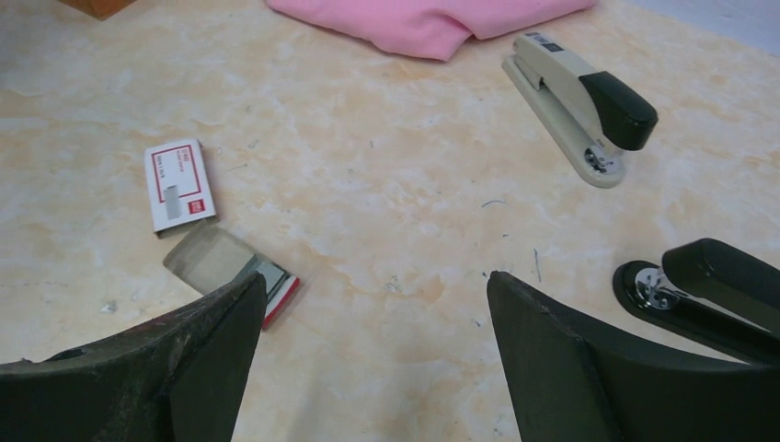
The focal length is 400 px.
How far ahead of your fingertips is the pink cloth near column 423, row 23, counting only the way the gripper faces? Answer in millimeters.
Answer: Approx. 276 millimeters.
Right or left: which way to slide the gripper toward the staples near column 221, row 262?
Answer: My answer: left.
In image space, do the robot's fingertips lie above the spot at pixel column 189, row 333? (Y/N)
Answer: Y.
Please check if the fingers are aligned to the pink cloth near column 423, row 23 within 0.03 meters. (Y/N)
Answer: N
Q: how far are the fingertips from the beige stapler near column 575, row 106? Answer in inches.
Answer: roughly 9.7 inches
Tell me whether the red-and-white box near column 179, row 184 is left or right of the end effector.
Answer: My answer: left.
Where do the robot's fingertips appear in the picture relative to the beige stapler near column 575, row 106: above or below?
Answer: In the picture, the robot's fingertips are below the beige stapler near column 575, row 106.
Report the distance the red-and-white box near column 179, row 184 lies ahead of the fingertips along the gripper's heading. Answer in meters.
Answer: Approx. 0.114 meters.
